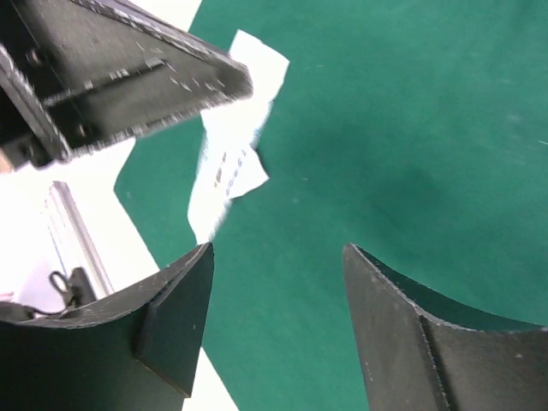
> What's the camera's distance to point (208, 283)?
roughly 13.7cm
> What's the camera's distance to point (257, 327)?
roughly 29.6cm
> What's the camera's distance to point (321, 272)?
roughly 26.1cm
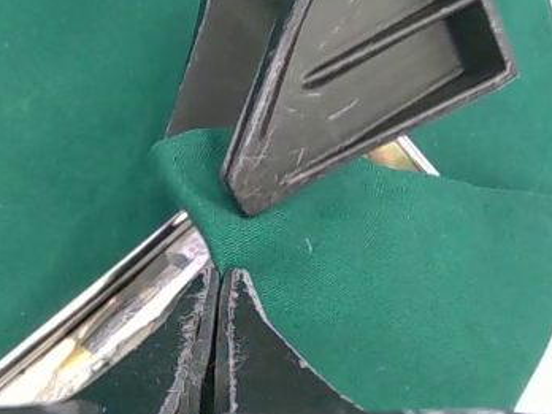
> What's the camera's distance to point (49, 35)?
roughly 28.2cm
> What's the camera's distance to point (529, 333)?
roughly 27.3cm
> What's the camera's distance to point (161, 302)?
roughly 22.1cm
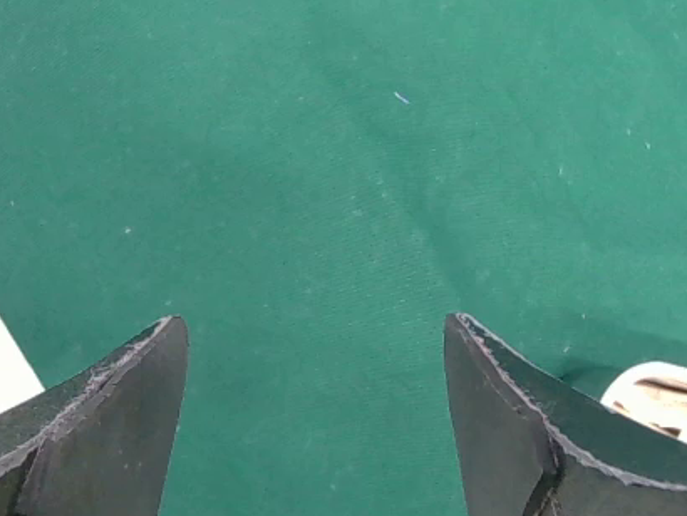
> What's the camera's distance to point (401, 350)?
roughly 26.5cm
> What's the camera's distance to point (36, 84)?
roughly 23.0cm
> What's the camera's distance to point (583, 24)?
roughly 30.2cm
